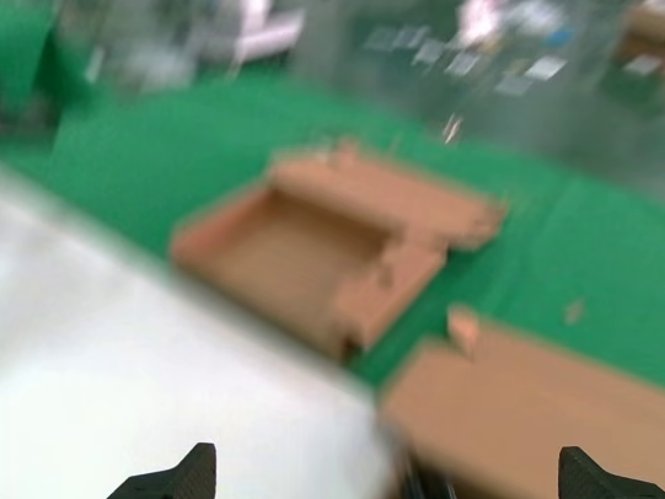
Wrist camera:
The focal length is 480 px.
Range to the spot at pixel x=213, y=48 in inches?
About 129.6 inches.
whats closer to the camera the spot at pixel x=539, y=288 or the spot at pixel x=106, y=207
Going with the spot at pixel x=539, y=288.
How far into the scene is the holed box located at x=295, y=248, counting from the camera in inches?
Looks like 24.1 inches.
